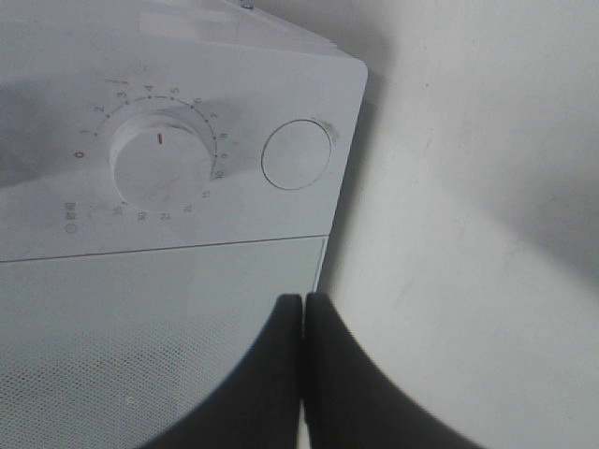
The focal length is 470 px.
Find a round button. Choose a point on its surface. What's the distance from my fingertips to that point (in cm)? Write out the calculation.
Where the fingertips would meet: at (300, 328), depth ~ 12.0 cm
Round button: at (297, 154), depth ~ 21.9 cm
Forward = object depth - fingertip depth = 21.9 - 12.0 = 9.9 cm
Right of the fingertips ~ -0.1 cm
Down from the fingertips ~ -5.6 cm
Straight-line distance = sqrt(forward**2 + right**2 + down**2) = sqrt(9.9**2 + (-0.1)**2 + (-5.6)**2) = 11.4 cm
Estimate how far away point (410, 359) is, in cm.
21.6
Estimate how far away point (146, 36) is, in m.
0.171
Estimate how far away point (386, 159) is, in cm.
23.1
